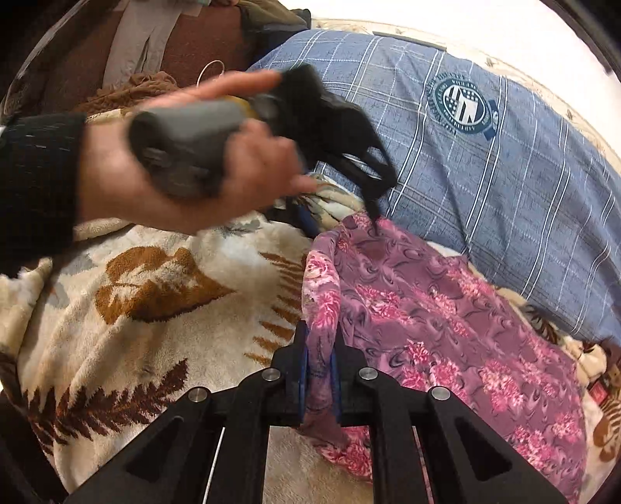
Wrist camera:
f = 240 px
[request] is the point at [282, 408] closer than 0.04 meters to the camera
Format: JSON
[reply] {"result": false}
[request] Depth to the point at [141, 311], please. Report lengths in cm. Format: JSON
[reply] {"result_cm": 16.1}
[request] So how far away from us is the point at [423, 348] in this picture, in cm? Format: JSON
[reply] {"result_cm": 17.1}
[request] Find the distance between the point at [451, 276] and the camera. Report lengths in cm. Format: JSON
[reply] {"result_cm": 26.3}
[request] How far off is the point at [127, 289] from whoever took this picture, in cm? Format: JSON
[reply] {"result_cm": 17.0}
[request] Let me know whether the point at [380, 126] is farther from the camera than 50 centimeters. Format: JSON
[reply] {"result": false}
